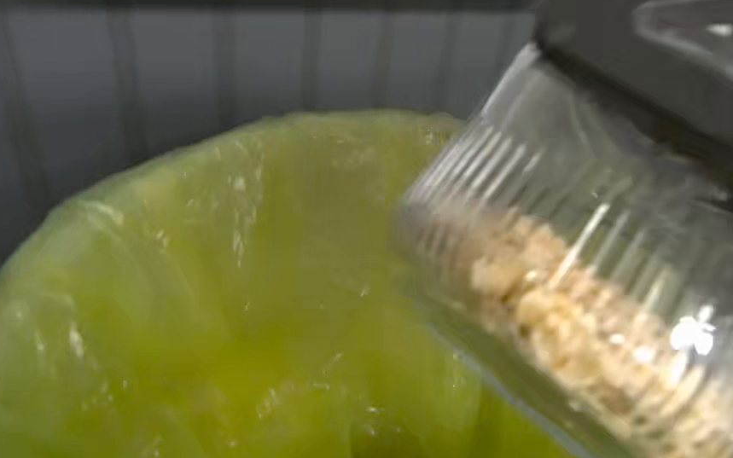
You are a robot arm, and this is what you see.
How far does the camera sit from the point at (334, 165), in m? Maybe 0.282 m.
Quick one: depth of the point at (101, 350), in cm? The depth is 21.5 cm.
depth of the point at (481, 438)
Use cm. Estimated at 33.1 cm.
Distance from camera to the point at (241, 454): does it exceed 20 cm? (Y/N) Y
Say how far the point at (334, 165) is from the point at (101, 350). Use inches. Around 4.6 in.
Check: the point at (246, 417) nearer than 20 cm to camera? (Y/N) N
